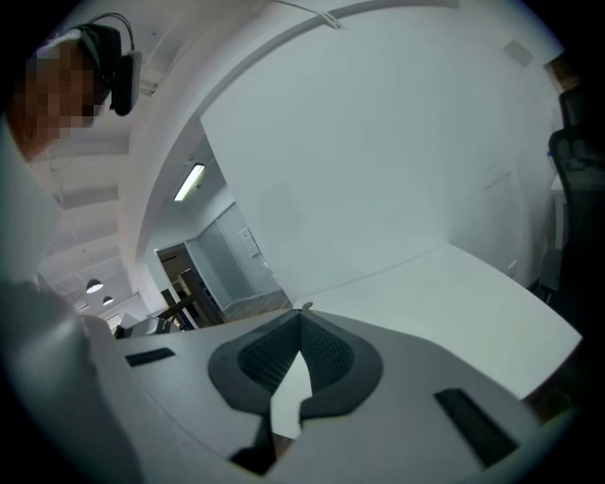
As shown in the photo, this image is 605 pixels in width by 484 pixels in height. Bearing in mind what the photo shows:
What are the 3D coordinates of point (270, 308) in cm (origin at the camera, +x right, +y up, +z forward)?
(-61.5, -139.3, 271.2)

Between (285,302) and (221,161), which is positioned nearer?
(221,161)

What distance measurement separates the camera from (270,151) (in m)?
0.610

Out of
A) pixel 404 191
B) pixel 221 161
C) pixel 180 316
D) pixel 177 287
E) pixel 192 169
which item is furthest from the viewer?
pixel 177 287

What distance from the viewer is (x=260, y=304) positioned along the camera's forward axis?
312.0 cm

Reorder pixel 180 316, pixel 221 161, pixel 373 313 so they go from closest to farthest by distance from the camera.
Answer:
pixel 373 313
pixel 221 161
pixel 180 316

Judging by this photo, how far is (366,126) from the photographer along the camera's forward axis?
458 millimetres

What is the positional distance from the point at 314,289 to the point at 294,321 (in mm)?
680

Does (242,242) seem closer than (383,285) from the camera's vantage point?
No

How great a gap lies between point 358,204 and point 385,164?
0.200 m

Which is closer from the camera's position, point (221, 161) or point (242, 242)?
point (221, 161)

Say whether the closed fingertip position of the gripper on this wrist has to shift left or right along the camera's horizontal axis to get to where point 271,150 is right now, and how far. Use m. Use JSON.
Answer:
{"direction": "left", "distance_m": 0.132}

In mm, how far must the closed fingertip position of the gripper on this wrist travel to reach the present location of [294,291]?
716

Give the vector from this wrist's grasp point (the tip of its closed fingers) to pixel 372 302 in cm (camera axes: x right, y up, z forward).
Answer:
(26.4, -17.1, 34.7)

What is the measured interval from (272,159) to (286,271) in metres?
0.577

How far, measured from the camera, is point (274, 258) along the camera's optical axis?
76.1 centimetres

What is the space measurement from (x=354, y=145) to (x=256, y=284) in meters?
3.806

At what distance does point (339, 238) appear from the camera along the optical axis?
623 mm

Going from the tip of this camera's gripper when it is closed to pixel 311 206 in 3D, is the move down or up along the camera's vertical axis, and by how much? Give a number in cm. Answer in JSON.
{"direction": "up", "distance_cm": 20.5}

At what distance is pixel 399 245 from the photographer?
0.546 m

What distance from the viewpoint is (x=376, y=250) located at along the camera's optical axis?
583mm

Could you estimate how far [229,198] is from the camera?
10.052 feet

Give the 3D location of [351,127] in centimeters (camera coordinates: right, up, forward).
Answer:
(20.7, 46.8, 47.8)

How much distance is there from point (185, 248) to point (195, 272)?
0.781m

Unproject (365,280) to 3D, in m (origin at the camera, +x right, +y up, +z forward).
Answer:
(0.297, -0.184, 0.613)

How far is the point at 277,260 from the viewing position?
75.9 centimetres

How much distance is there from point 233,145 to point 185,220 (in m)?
4.034
